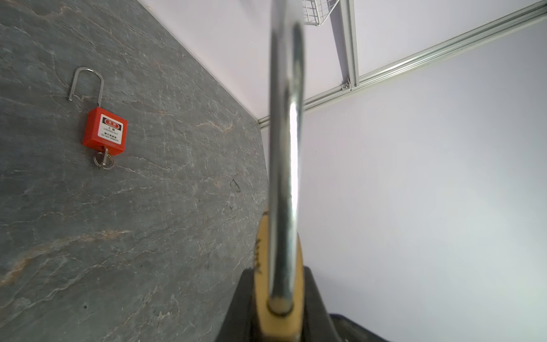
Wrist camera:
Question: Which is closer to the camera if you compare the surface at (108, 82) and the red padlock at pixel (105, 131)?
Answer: The red padlock at pixel (105, 131) is closest.

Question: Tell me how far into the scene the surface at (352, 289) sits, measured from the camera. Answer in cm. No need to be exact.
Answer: The depth is 67 centimeters.

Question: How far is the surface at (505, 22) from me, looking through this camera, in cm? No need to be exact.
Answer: Roughly 62 centimeters.

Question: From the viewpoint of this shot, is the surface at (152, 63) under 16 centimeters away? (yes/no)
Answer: no

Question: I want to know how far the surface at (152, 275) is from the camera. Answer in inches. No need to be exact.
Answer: 11 inches or so.

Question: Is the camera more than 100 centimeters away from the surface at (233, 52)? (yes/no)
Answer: no

